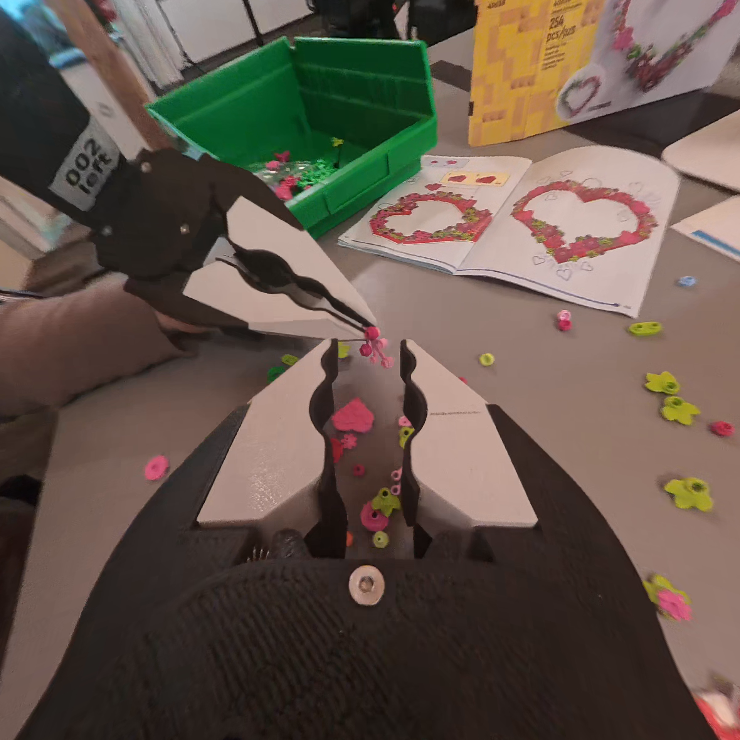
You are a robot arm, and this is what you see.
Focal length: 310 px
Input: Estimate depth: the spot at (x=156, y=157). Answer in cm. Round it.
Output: That's 17 cm.
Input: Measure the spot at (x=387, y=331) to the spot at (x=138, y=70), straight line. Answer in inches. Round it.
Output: About 175 in, straight-line.
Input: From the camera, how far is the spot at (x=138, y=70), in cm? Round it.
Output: It's about 292 cm away.
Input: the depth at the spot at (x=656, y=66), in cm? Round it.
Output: It's roughly 30 cm from the lens.
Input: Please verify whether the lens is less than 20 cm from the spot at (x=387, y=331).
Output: No
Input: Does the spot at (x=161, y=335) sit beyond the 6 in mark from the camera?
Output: Yes
